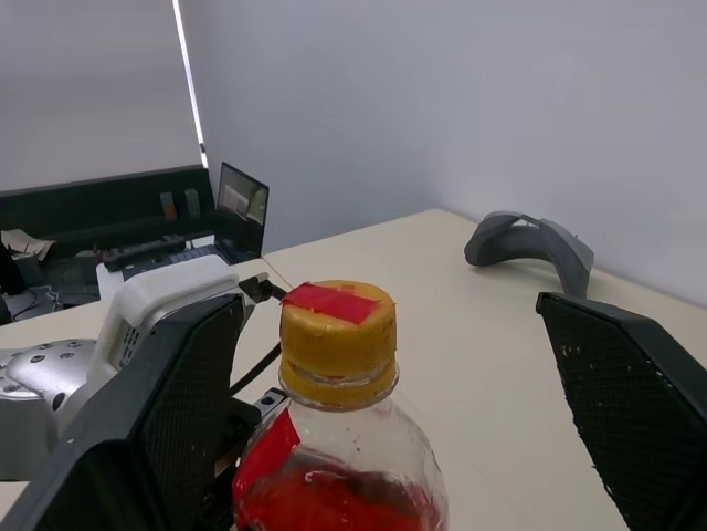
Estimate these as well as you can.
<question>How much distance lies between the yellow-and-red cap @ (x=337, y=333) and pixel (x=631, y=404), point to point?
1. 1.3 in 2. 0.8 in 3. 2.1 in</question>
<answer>3</answer>
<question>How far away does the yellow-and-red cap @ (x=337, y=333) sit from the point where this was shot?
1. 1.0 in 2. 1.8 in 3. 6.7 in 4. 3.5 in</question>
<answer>4</answer>
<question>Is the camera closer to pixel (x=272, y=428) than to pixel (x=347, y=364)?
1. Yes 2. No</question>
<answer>2</answer>
